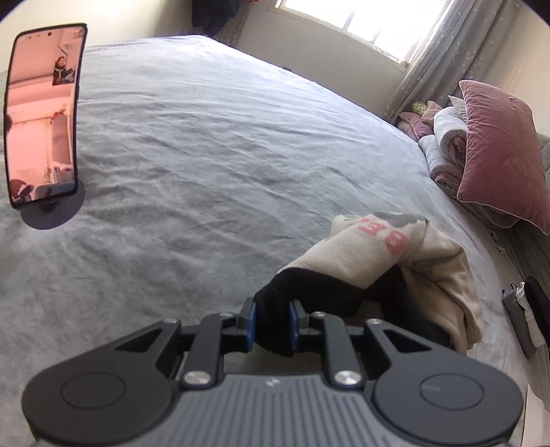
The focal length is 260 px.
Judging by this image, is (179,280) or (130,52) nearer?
(179,280)

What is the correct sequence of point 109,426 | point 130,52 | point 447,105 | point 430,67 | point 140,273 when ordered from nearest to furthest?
point 109,426 < point 140,273 < point 130,52 < point 430,67 < point 447,105

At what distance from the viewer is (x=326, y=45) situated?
5.970 ft

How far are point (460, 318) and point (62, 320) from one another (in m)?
0.389

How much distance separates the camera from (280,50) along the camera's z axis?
194.8cm

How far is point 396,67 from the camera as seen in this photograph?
1.753 m

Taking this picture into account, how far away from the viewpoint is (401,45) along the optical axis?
1.683m

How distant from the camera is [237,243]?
0.262m

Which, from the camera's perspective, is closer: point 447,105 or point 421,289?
point 421,289

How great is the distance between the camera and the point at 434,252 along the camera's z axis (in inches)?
9.14

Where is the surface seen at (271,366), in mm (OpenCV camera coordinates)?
(-2, 99, 189)

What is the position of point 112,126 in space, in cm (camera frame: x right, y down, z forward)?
(-25.1, -18.1, 31.4)

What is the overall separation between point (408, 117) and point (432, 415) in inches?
88.97

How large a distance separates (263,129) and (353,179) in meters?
0.207

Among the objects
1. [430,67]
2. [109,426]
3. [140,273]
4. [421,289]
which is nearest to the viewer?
[109,426]

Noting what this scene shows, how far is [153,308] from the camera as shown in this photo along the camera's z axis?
0.598ft

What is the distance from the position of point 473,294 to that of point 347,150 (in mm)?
468

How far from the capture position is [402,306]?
216mm

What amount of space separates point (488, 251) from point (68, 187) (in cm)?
98.2

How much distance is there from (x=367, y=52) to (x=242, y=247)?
8.074 ft

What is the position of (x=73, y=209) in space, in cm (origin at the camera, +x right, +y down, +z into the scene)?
(-20.8, -3.5, 20.7)

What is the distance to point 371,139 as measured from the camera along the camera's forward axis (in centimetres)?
80.1

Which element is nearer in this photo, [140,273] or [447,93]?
[140,273]
